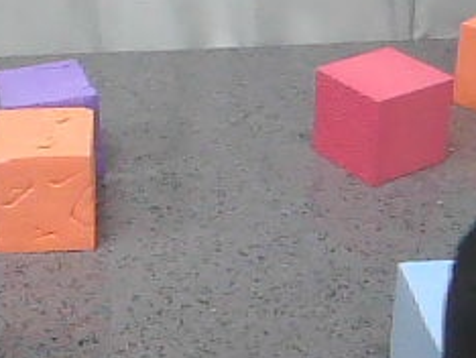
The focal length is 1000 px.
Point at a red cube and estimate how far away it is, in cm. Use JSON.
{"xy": [381, 100], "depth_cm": 59.4}
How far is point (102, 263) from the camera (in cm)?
55.9
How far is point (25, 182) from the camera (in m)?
0.55
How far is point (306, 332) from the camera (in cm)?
49.9
